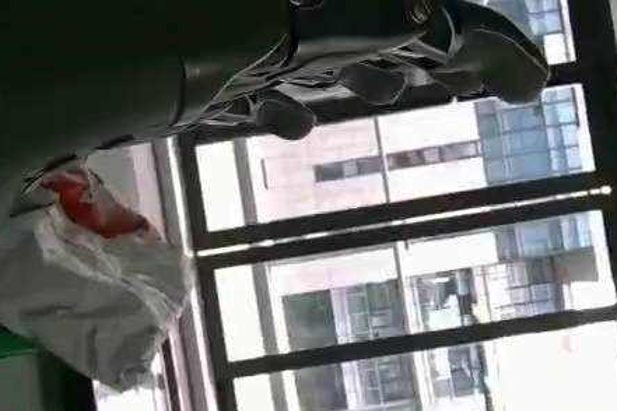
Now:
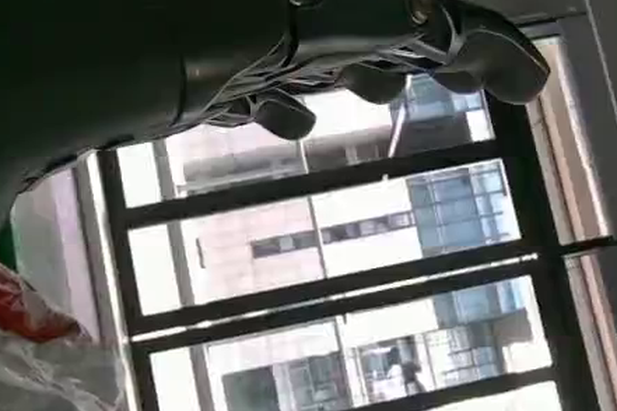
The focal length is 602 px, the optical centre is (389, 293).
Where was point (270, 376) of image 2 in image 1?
[328, 300]
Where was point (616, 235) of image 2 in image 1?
out of view
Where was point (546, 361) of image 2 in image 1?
[610, 300]
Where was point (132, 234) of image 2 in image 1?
[199, 149]
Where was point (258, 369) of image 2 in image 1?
[316, 292]
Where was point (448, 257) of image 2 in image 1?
[514, 188]
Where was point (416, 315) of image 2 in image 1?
[476, 247]
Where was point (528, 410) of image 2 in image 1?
[585, 348]
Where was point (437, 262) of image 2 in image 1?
[502, 192]
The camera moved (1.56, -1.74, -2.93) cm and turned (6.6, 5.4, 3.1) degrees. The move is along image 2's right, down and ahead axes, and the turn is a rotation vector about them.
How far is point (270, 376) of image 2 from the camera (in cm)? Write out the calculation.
Same point in image 1: (328, 300)
Lens distortion: small
Without the rotation = (328, 300) rotated by (-6.6, -5.4, -3.1) degrees = (272, 375)
Parallax in x = 272 − 270 = 2 px, too small to triangulate
Depth by eye ≈ 273.8 cm
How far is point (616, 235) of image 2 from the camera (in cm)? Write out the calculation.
Same point in image 1: out of view, so can't triangulate
Depth by eye ≈ 271.7 cm
